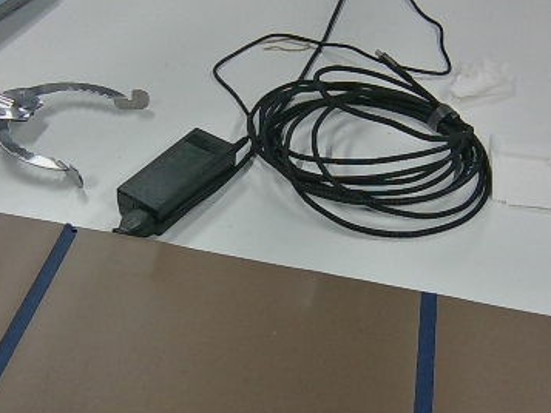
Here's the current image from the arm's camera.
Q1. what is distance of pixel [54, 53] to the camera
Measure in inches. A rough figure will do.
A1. 31 inches

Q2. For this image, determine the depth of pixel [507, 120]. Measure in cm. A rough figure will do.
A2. 73 centimeters

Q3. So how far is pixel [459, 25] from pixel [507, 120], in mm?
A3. 193 millimeters

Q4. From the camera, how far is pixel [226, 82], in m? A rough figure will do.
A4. 0.76 meters

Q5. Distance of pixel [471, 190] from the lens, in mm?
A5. 642 millimeters

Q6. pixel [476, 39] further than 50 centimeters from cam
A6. yes

